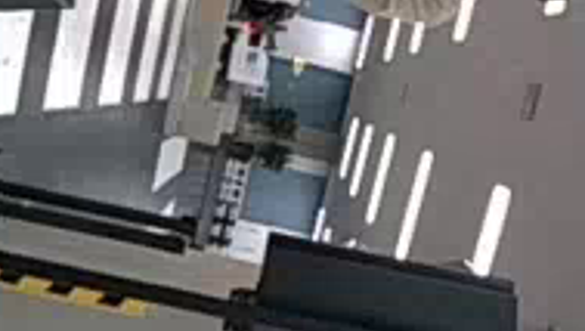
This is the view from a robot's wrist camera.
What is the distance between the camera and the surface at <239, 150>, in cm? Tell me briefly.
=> Looks like 880 cm.
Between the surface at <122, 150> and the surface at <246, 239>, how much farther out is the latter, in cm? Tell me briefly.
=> About 441 cm further away.
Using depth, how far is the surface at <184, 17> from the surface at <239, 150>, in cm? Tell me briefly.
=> About 315 cm, straight-line.
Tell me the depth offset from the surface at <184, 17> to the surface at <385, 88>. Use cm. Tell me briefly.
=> The surface at <385, 88> is 310 cm farther back.
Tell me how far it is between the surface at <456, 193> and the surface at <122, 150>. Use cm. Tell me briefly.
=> About 258 cm apart.
